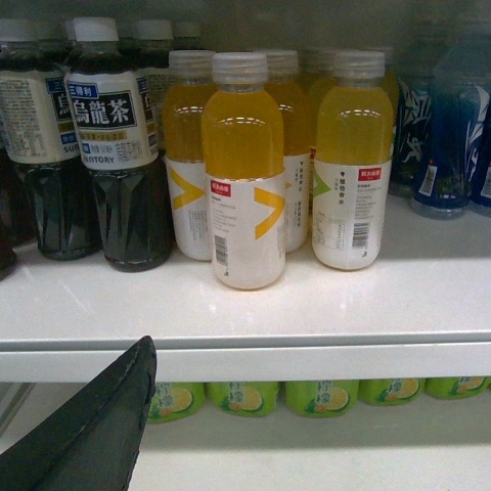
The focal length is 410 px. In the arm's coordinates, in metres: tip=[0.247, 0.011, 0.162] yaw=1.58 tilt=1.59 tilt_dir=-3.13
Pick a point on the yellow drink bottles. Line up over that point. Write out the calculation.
Yellow drink bottles: pixel (246, 174)
Spot straight below the gripper: below the picture
Gap right in the picture: about -0.042 m
Gap up in the picture: about 0.213 m
Picture right, in the arm's axes = (cos(yaw), sin(yaw)) = (cos(1.58), sin(1.58)) = (-0.009, 1.000)
Picture up, in the arm's axes = (-sin(yaw), cos(yaw)) = (-1.000, -0.009)
Move = gap right * picture right + gap up * picture up = -0.042 * (-0.009, 1.000) + 0.213 * (-1.000, -0.009) = (-0.213, -0.044) m
Goal = tip + move = (0.247, 0.011) + (-0.213, -0.044) = (0.034, -0.033) m
Length of the move = sqrt((-0.213)^2 + (-0.044)^2) = 0.217 m
Lined up to begin with (within 0.02 m)? 0.217 >= 0.02, so no
